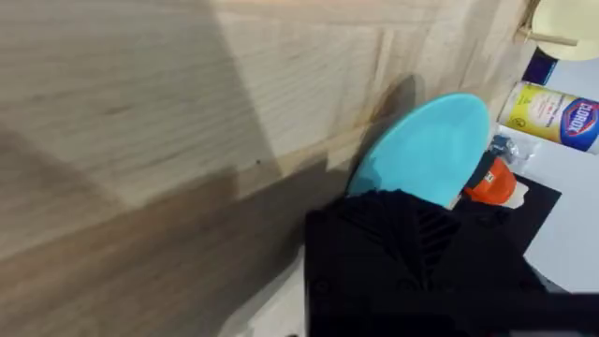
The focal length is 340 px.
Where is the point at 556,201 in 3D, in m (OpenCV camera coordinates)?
(1.631, 0.187, 2.139)

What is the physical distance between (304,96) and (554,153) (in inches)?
104.30

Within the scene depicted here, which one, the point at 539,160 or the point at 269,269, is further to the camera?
the point at 539,160

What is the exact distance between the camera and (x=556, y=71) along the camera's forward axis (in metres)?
2.01

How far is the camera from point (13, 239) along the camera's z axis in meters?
0.06

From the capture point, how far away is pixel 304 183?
148mm

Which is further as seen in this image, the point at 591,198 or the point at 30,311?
the point at 591,198

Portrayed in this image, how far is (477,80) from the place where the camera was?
38.2 centimetres

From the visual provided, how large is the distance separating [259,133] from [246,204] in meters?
0.03

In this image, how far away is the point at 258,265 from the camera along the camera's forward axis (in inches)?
5.73

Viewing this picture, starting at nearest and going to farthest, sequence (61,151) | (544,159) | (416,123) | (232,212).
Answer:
(61,151)
(232,212)
(416,123)
(544,159)

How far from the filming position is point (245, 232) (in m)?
0.13

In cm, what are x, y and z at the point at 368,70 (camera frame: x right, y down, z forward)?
(3.2, -4.5, 15.2)

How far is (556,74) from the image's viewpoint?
2010mm

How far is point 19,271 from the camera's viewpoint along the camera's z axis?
6.6 centimetres

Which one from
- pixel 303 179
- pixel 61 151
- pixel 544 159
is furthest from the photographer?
pixel 544 159

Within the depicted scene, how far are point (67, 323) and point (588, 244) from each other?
2753 millimetres

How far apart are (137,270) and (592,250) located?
2.75 meters

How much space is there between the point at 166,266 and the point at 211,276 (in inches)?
0.99

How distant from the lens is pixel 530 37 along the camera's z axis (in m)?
0.47

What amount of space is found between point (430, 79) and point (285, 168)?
0.15 meters

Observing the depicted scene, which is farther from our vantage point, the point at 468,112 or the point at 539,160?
the point at 539,160

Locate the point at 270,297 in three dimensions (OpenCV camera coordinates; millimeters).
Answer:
(-13, 63, 170)
